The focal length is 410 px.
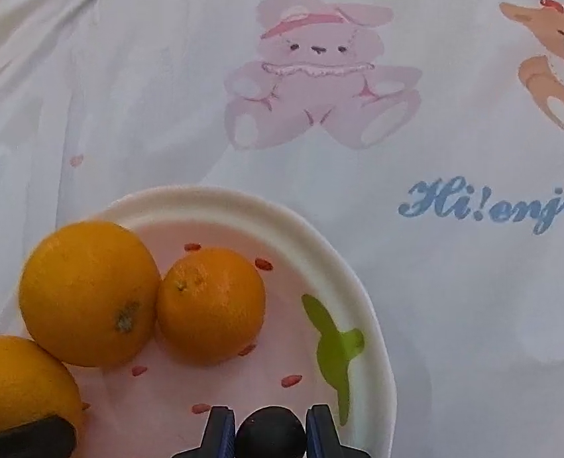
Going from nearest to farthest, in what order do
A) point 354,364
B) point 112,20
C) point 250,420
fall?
1. point 250,420
2. point 354,364
3. point 112,20

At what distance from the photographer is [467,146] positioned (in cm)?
17.3

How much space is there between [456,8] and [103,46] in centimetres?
25.6

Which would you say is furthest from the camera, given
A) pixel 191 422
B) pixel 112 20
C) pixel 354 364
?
pixel 112 20

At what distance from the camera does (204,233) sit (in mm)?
178

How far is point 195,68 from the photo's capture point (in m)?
0.241

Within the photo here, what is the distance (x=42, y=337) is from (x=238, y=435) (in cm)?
8.9

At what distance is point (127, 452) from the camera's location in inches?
5.88

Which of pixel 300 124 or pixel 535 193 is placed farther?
pixel 300 124

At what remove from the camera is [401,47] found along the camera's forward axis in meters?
0.216

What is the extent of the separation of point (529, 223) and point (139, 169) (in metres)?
0.193

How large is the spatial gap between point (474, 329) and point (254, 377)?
89 mm

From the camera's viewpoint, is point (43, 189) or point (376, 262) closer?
point (376, 262)

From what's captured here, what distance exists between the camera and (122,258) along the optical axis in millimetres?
149

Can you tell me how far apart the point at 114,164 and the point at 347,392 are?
0.577ft

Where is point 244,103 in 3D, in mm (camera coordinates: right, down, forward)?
(-20, -71, 221)

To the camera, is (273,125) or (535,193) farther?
(273,125)

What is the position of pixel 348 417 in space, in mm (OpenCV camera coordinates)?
(23, 62, 125)

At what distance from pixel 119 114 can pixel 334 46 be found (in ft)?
0.447

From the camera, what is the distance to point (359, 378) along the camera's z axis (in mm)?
128

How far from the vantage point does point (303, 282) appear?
15.6 cm

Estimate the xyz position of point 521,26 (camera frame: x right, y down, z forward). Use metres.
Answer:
(0.148, -0.138, 0.204)

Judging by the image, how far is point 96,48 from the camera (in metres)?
0.284
